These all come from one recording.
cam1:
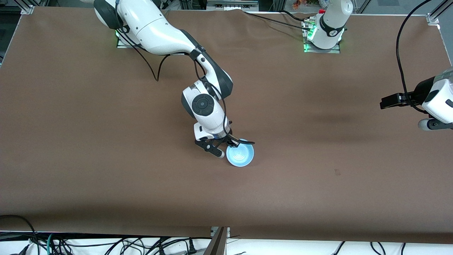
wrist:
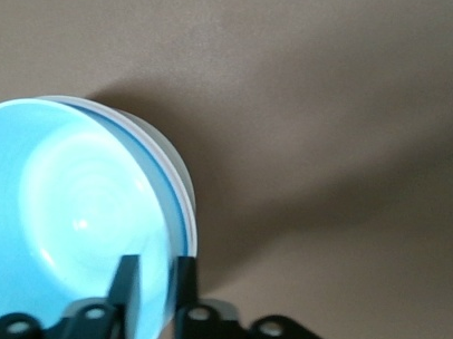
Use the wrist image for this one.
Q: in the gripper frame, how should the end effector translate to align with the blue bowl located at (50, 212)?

5.8 cm left, 0.9 cm up

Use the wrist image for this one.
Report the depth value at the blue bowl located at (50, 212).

21.9 cm

